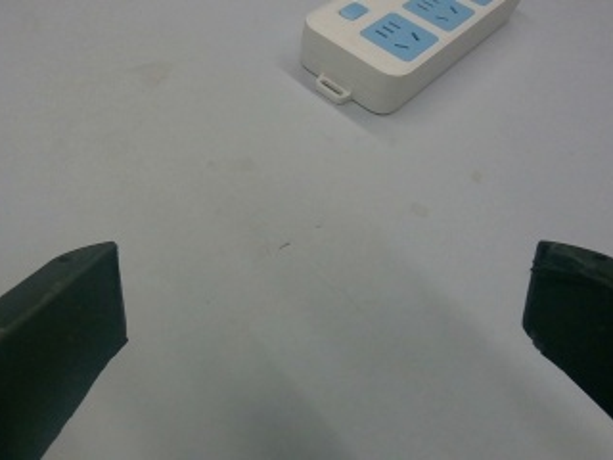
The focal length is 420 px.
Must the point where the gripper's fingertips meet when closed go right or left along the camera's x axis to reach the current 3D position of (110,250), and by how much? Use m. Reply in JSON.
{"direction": "left", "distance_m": 0.043}

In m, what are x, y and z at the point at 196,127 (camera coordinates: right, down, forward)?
(-0.059, -0.054, 0.218)

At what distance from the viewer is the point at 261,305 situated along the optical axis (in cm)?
17.1

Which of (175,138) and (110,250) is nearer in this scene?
(110,250)

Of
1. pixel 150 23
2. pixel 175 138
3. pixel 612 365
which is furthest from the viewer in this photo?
pixel 150 23

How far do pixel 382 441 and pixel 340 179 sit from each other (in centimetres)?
11.9

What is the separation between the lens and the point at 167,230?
0.184 meters

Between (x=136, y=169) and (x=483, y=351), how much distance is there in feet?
0.578

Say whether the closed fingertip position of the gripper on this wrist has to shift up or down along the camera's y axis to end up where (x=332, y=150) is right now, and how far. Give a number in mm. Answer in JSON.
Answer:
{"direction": "up", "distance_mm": 48}

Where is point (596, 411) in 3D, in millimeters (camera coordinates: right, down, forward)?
(112, 70, 166)

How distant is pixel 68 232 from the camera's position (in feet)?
0.582

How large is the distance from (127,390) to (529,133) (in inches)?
9.68

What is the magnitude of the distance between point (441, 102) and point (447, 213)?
8.2cm

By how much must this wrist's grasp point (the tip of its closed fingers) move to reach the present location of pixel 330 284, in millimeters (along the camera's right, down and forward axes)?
(7, 17, 67)

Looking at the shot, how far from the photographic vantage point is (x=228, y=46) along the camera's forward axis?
0.257 metres

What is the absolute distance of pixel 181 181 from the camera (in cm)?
19.9

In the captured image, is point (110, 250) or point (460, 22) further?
point (460, 22)

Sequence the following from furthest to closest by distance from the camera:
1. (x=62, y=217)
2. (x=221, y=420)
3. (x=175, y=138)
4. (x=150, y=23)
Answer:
1. (x=150, y=23)
2. (x=175, y=138)
3. (x=62, y=217)
4. (x=221, y=420)

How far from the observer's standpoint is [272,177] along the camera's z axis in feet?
0.679

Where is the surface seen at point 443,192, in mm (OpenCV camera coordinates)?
(69, -19, 215)

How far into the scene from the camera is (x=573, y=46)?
0.300m

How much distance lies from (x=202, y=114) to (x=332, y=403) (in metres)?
0.160

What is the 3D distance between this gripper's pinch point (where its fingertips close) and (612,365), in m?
0.065

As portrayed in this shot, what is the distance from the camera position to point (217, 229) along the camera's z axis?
0.616ft

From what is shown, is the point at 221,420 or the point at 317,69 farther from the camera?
the point at 317,69

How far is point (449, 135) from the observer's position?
23.7cm
